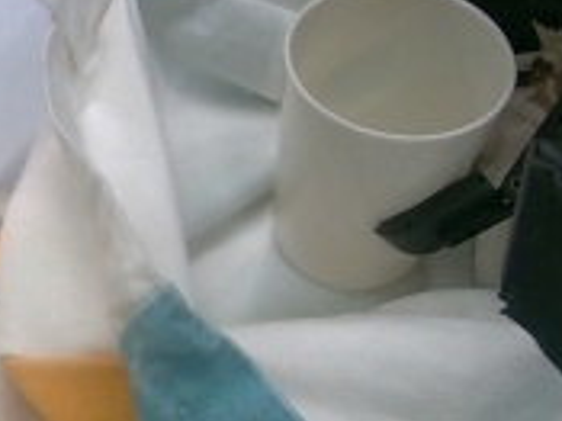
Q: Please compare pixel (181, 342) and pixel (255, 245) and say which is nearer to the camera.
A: pixel (181, 342)
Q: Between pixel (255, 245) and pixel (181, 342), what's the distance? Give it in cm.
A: 12 centimetres
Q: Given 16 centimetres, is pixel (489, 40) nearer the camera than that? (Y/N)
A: N
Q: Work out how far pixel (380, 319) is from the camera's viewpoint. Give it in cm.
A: 23 centimetres
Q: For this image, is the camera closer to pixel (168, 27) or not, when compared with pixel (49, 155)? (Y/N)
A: N
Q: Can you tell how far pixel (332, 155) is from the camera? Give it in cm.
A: 23 centimetres
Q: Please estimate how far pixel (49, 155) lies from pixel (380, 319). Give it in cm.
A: 13 centimetres
